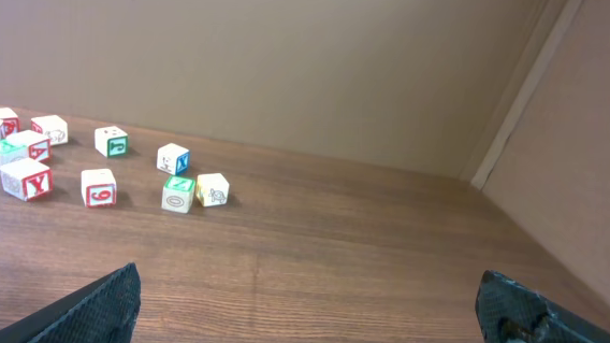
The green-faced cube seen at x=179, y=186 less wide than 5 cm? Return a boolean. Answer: true
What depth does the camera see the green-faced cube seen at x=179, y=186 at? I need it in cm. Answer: Somewhere near 40.3 cm.
